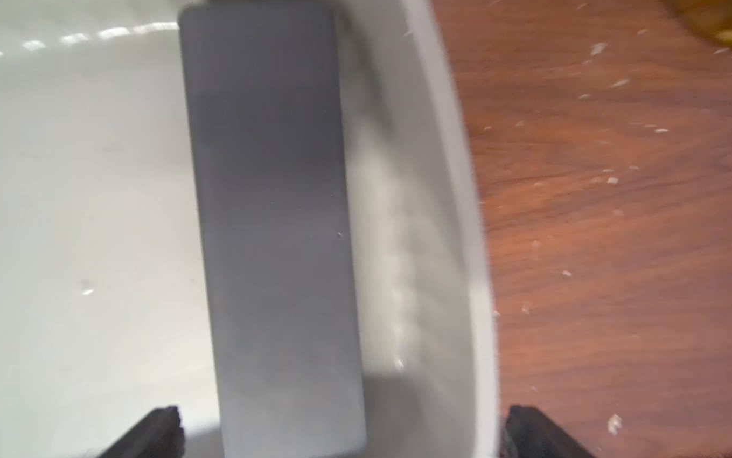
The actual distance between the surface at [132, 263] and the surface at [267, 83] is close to 11 centimetres.
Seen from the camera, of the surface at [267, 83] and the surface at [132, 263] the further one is the surface at [132, 263].
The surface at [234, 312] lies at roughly 15 centimetres from the camera.
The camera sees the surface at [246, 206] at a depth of 15 centimetres.
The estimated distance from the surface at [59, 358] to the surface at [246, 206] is 13 centimetres.
